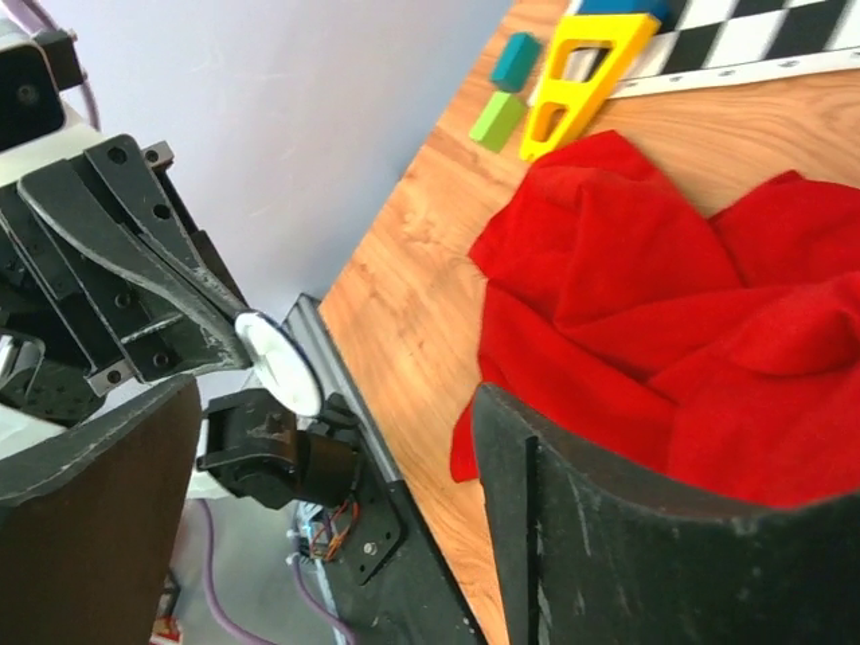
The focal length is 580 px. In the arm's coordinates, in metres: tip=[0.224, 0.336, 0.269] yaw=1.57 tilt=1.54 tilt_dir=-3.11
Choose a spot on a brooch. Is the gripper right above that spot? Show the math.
Brooch: at (281, 364)
Where the gripper would land: (760, 552)
Error right in the image ≈ -0.033 m
Error up in the image ≈ 0.025 m
Image right, in the arm's axes = (cos(yaw), sin(yaw)) = (cos(1.57), sin(1.57)) = (0.001, 1.000)
Image up, in the arm's axes = (-sin(yaw), cos(yaw)) = (-1.000, 0.001)
Move = error right × image right + error up × image up = -0.033 × (0.001, 1.000) + 0.025 × (-1.000, 0.001) = (-0.025, -0.033) m
Target = tip + move = (0.224, 0.336) + (-0.025, -0.033) = (0.199, 0.303) m
Distance to move = √((-0.025)² + (-0.033)²) = 0.041 m
Lined up (within 0.02 m)? 0.041 ≥ 0.02, so no
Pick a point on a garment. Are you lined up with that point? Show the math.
Garment: at (734, 324)
Where the gripper would land: (760, 552)
Error right in the image ≈ 0.041 m, after correcting for the viewing angle (in raw pixels, the point is left of the landing spot)
Error up in the image ≈ 0.096 m
Image right, in the arm's axes = (cos(yaw), sin(yaw)) = (cos(1.57), sin(1.57)) = (0.001, 1.000)
Image up, in the arm's axes = (-sin(yaw), cos(yaw)) = (-1.000, 0.001)
Move = error right × image right + error up × image up = 0.041 × (0.001, 1.000) + 0.096 × (-1.000, 0.001) = (-0.096, 0.041) m
Target = tip + move = (0.224, 0.336) + (-0.096, 0.041) = (0.128, 0.377) m
Distance to move = √((-0.096)² + 0.041²) = 0.104 m
Lined up (within 0.02 m)? 0.104 ≥ 0.02, so no
